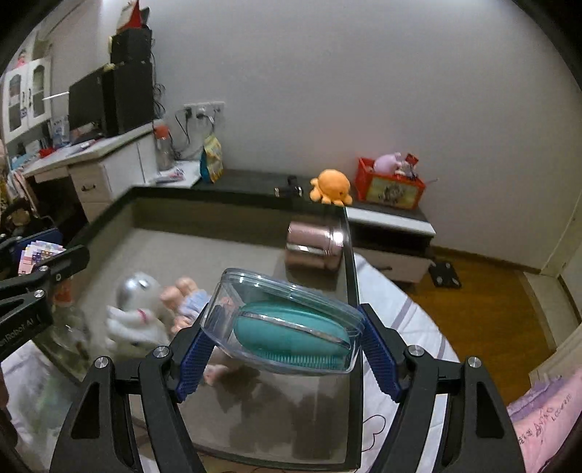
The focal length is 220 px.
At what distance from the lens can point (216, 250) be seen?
245 millimetres

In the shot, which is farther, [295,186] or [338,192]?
[295,186]

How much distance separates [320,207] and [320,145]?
965mm

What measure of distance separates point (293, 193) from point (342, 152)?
0.383 meters

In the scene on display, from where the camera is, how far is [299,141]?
1.055m

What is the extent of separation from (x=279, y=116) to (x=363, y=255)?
2.575ft

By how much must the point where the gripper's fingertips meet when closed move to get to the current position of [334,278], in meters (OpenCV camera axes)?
(0.045, -0.009, 0.081)

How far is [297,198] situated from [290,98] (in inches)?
37.63

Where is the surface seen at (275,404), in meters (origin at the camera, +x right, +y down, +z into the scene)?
(-0.008, 0.109, 0.131)

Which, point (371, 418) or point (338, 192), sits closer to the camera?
point (371, 418)

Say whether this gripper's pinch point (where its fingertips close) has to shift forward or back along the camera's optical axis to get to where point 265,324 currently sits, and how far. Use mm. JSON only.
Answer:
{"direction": "back", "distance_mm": 48}

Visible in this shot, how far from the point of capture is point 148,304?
135 mm

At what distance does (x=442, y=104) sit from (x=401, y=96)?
0.837 feet

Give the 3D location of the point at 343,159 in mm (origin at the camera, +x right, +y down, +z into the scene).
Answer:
(301, -475, 1088)

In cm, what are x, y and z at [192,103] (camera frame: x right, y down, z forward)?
(-50.2, -78.3, 94.0)

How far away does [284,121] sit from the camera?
39.02 inches

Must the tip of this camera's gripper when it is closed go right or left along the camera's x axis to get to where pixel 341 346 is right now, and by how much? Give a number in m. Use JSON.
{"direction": "right", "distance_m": 0.021}

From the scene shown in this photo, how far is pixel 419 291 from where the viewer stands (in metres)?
1.127

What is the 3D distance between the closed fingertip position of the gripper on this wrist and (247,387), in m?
0.071

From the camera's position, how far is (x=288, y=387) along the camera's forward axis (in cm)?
14.2

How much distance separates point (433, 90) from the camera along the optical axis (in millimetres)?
741

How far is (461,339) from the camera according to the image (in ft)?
2.870

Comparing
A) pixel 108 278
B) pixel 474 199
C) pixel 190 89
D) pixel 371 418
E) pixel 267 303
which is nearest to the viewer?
pixel 267 303

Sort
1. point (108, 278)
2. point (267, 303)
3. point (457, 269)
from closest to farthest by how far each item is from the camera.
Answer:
point (267, 303) < point (108, 278) < point (457, 269)

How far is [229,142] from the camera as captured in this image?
1082 millimetres

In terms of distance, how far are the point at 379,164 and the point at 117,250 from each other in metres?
1.056
